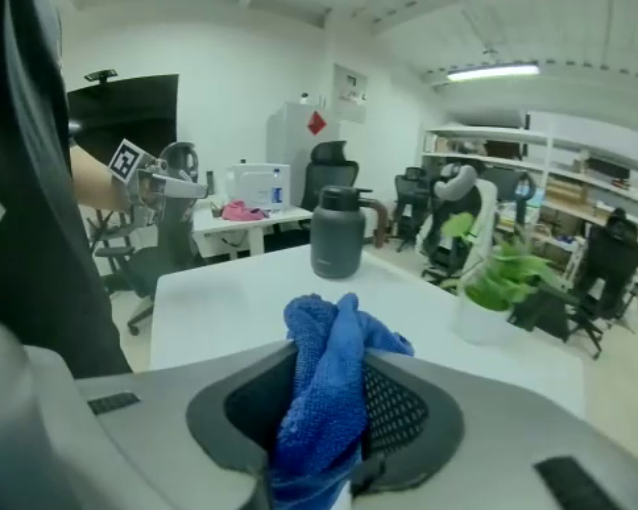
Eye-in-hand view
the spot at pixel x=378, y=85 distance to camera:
1.87 m
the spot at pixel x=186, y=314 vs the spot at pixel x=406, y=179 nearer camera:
The spot at pixel x=186, y=314
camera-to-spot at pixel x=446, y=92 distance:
2.58 m
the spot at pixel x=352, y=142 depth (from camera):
2.06 m
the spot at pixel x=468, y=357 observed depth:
0.26 m
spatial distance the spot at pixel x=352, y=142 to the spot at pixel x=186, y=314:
2.31 m
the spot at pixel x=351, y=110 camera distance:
1.85 m
